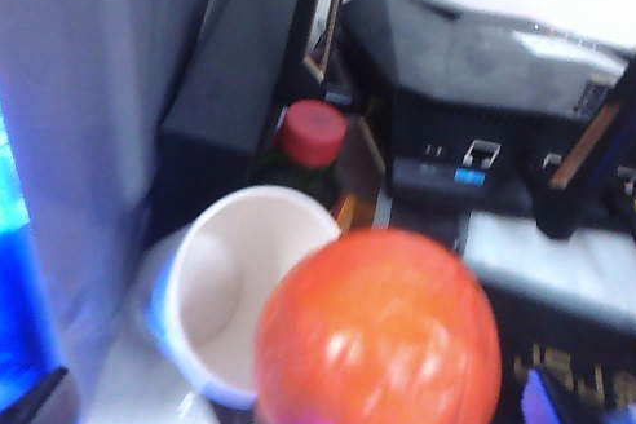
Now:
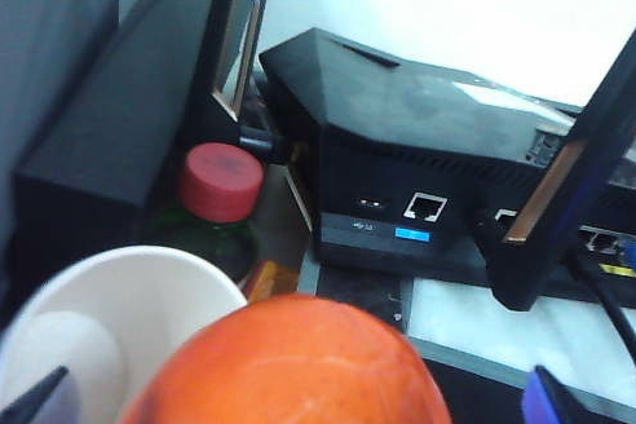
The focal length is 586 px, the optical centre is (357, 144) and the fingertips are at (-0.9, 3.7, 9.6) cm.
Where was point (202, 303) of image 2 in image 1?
[304, 230]
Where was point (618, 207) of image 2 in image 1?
out of view
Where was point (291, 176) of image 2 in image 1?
[367, 124]
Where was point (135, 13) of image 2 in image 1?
out of view
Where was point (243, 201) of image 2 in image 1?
[331, 149]
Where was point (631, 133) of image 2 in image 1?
out of view
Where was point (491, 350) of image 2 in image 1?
[534, 272]
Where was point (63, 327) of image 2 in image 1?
[204, 249]
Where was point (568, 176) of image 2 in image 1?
[605, 132]
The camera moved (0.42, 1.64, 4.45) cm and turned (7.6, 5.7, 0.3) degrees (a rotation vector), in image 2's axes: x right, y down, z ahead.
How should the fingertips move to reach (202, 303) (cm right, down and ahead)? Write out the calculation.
Same point in image 1: (304, 230)
Lens distortion: small
Without the rotation = (304, 230) rotated by (-7.6, -5.7, -0.3) degrees = (243, 314)
Shift in x = 243 - 202 = 41 px
Pixels from centre = 243 - 357 = -114 px
Depth = (focal length · move right - pixels from centre · move ahead) / shift = (586 · 0.42 - (-114) · 4.45) / 41 = (246.12 - (-507.3)) / 41 = 753.42 / 41 = 18.4 cm
Right of the camera = (x - centre x) · depth / focal length = (202 - 357) · 18.4 / 586 = -4.9 cm
Down from the camera = (y - centre y) · depth / focal length = (303 - 144) · 18.4 / 586 = 5.0 cm
From the fingertips = (right, down, depth) - fingertips = (-4.9, 5.0, 18.4) - (-0.9, 3.7, 9.6) = (-4.0, 1.3, 8.8) cm
Between the fingers? no
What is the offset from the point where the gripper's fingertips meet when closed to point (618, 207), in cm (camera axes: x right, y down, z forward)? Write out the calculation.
Same point in image 1: out of view, so can't triangulate
Depth ≈ 27.4 cm
Right of the camera = (x - centre x) · depth / focal length = (618 - 357) · 27.4 / 586 = 12.2 cm
Down from the camera = (y - centre y) · depth / focal length = (207 - 144) · 27.4 / 586 = 2.9 cm
From the fingertips = (right, down, depth) - fingertips = (12.2, 2.9, 27.4) - (-0.9, 3.7, 9.6) = (13.1, -0.8, 17.8) cm
Between the fingers? no
